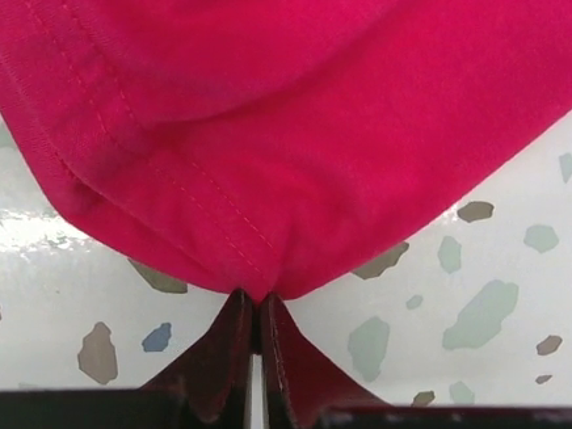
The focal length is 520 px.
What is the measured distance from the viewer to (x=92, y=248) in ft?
0.467

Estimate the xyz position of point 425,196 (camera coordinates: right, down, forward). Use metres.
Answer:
(0.038, -0.005, 0.141)

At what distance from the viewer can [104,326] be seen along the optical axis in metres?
0.149

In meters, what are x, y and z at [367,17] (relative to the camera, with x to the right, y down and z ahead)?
(0.020, -0.048, 0.129)

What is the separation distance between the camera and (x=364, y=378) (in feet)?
0.531

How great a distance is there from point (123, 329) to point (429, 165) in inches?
3.89

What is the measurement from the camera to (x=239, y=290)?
14.2cm

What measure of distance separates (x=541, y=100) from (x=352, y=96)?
4.9 cm

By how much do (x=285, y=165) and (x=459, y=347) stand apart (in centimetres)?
8.1

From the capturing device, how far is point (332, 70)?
0.133 metres

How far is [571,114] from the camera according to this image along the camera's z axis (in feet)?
0.476

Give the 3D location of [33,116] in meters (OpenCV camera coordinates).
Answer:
(-0.062, -0.024, 0.125)

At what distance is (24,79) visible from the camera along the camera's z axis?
12.2 cm

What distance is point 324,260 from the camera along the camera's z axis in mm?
144

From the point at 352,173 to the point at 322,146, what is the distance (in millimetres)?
11

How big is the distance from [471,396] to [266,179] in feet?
0.327

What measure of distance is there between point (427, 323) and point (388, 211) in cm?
4.2

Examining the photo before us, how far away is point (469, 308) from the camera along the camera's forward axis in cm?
15.9

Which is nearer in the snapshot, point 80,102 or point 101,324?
point 80,102

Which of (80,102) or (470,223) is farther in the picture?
(470,223)

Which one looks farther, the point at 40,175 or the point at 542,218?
the point at 542,218
